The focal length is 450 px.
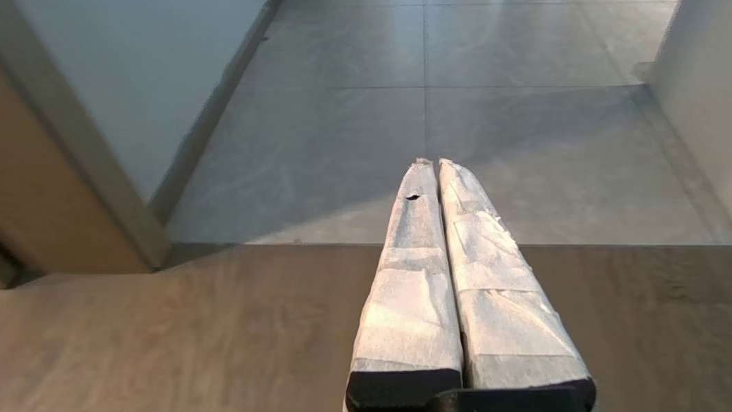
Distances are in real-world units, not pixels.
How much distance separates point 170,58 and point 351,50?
0.67 meters

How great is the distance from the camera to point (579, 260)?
0.90 m

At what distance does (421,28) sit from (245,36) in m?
0.63

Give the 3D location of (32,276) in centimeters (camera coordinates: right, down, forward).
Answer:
(-68.5, 14.5, 97.7)

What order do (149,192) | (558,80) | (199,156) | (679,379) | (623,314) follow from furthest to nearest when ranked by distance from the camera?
(558,80) > (199,156) > (149,192) > (623,314) > (679,379)

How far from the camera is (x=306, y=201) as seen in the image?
1.08 metres

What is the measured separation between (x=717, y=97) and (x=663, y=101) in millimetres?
243

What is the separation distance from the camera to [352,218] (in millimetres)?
1031

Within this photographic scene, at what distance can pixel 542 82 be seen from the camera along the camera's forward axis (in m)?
1.36

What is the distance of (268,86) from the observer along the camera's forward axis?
144.7 cm

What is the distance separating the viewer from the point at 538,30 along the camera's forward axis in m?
1.60

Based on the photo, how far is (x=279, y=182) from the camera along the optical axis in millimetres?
1130

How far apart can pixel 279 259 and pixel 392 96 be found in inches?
25.60

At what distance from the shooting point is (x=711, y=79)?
1.00 metres

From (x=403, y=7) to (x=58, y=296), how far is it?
1.51 m

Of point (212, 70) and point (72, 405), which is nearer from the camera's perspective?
point (72, 405)

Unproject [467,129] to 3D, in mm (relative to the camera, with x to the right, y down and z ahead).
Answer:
(279, -208, 1223)

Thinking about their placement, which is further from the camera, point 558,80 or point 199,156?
point 558,80

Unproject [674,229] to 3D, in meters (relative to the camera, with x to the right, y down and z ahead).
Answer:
(0.668, 0.051, 0.930)

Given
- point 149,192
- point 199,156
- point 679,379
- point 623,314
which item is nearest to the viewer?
point 679,379

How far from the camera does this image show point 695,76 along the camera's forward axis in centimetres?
105.7

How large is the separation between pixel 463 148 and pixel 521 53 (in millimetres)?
558

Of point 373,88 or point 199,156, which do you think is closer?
point 199,156
